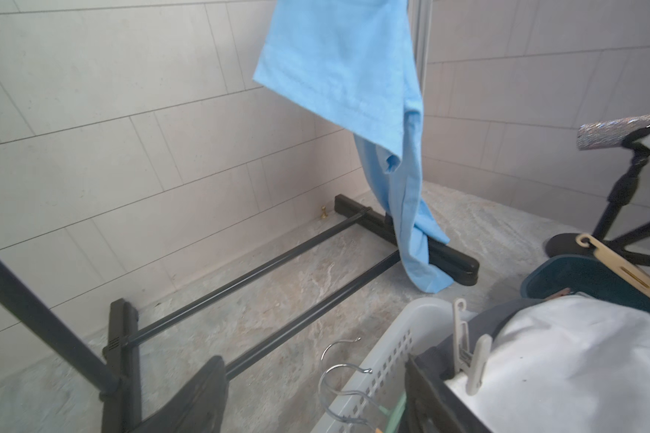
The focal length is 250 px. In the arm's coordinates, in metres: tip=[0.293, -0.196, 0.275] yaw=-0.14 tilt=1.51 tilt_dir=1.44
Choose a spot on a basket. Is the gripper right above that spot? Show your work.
Basket: pixel (389, 354)
Spot straight below the gripper: below the image
Offset right in the image ≈ 0.056 m
Offset up in the image ≈ 0.103 m
Image right, in the arm's axes = (cos(yaw), sin(yaw)) = (cos(-0.14), sin(-0.14)) = (0.990, -0.140)
Image up, in the arm's axes = (-sin(yaw), cos(yaw)) = (0.140, 0.990)
Move = offset right × image right + offset up × image up = 0.056 × (0.990, -0.140) + 0.103 × (0.140, 0.990) = (0.070, 0.094) m
Target = tip + move = (0.293, -0.196) + (0.070, 0.094) = (0.363, -0.102) m
Length of the move = √(0.070² + 0.094²) = 0.117 m
Lined up (within 0.02 m)? 0.117 ≥ 0.02, so no
